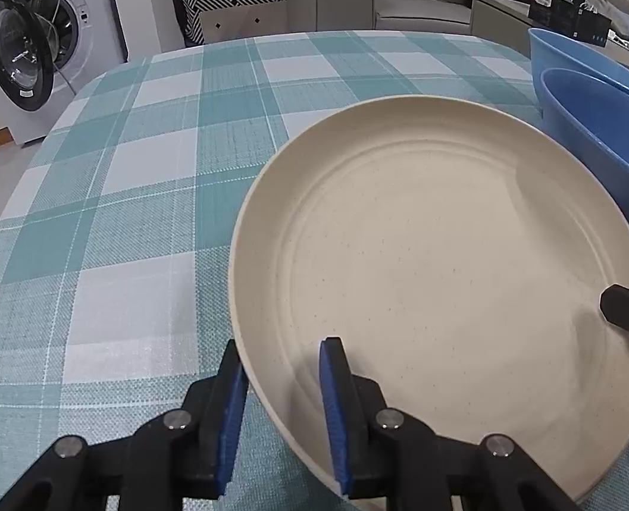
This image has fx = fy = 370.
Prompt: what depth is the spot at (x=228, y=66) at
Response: 15.4 inches

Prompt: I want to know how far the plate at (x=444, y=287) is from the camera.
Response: 6.2 inches

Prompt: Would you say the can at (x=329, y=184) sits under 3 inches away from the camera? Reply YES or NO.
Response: not in frame

